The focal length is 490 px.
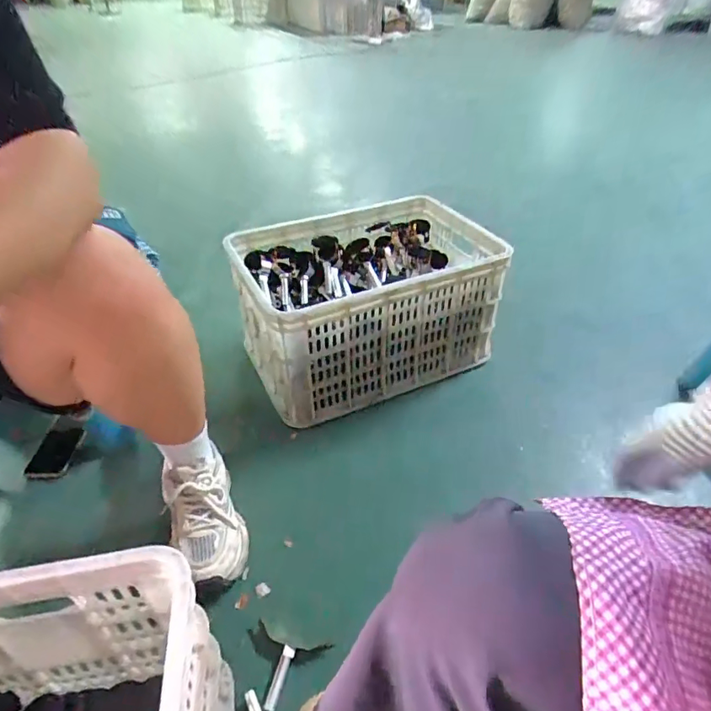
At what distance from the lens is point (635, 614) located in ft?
0.87

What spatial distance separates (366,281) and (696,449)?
0.88 m

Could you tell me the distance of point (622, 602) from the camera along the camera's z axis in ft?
0.88

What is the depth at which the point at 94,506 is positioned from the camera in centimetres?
102.5

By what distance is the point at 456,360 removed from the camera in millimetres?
1174

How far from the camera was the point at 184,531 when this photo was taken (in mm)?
754

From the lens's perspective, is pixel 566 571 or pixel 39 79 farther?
pixel 39 79

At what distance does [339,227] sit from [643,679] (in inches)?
42.44

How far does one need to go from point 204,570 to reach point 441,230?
3.217 ft

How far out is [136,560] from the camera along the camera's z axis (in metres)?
0.50

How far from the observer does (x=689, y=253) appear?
1.17m

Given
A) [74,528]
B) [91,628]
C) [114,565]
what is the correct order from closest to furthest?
[114,565] < [91,628] < [74,528]

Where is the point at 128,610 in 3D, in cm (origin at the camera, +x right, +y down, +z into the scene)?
(-26.0, 29.2, 55.8)

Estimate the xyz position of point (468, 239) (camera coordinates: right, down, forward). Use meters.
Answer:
(0.289, -0.296, 1.245)

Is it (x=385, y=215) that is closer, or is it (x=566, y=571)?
(x=566, y=571)

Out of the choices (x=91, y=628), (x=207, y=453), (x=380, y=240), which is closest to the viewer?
(x=91, y=628)

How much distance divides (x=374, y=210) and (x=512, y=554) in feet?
3.54

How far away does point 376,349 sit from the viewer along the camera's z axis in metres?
1.04

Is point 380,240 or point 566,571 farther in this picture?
point 380,240

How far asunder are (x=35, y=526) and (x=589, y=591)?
107.0 cm

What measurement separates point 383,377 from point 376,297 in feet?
0.76

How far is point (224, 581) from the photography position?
2.450 feet

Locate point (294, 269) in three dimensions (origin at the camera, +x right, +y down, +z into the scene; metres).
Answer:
(-0.146, -0.205, 1.168)
